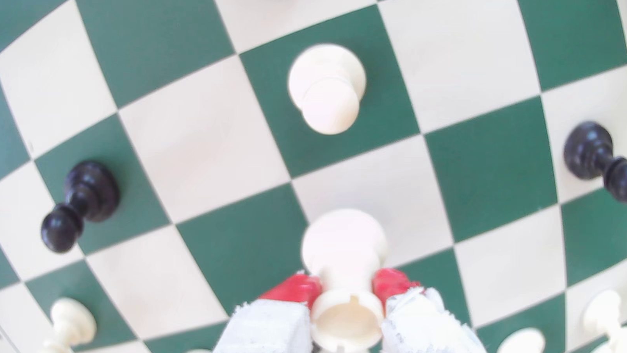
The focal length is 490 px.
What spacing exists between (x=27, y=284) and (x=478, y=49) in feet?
0.564

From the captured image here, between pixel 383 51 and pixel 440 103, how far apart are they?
21 mm

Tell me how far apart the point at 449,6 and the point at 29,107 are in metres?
0.125

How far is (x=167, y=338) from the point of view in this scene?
0.154m

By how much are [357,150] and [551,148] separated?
59mm

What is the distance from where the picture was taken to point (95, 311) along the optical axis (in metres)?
0.150

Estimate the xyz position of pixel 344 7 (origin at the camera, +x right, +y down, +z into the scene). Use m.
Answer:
(0.008, -0.042, 0.114)

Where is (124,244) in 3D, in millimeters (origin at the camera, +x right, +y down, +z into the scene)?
(-59, 21, 139)

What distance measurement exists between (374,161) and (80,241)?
0.096 m

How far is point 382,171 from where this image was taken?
131 mm

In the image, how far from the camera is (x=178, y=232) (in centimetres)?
13.8

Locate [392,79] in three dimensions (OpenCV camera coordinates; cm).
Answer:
(2.0, -2.5, 12.1)

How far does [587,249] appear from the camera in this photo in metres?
0.142

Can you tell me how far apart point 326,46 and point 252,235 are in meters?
0.058

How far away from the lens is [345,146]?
0.128 m

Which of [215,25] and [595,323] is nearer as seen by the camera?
[215,25]

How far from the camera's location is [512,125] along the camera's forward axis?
0.126m

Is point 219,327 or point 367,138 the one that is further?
point 219,327

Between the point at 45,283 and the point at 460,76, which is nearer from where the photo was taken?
the point at 460,76

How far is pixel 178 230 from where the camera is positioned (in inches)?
5.41

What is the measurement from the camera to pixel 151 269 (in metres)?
0.143
